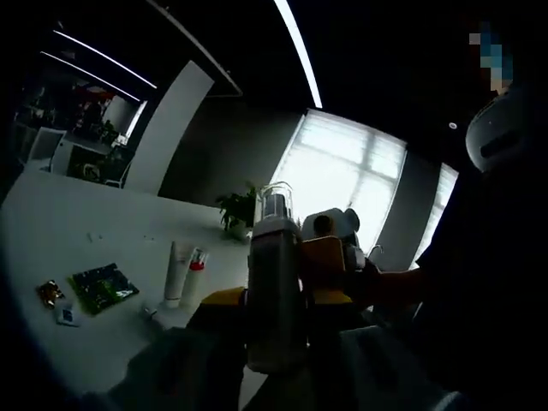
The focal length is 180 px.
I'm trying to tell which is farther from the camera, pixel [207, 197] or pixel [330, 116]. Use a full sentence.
Looking at pixel [207, 197] and pixel [330, 116], the one further back is pixel [207, 197].

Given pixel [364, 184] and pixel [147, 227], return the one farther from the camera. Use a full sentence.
Of pixel [364, 184] and pixel [147, 227], the camera is farther from pixel [364, 184].

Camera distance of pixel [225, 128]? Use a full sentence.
Along the camera's viewing axis, pixel [225, 128] is 3.17m out.

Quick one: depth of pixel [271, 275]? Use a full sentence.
The depth of pixel [271, 275] is 0.09m.

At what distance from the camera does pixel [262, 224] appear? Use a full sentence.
Measured from the camera, pixel [262, 224] is 0.11m away.

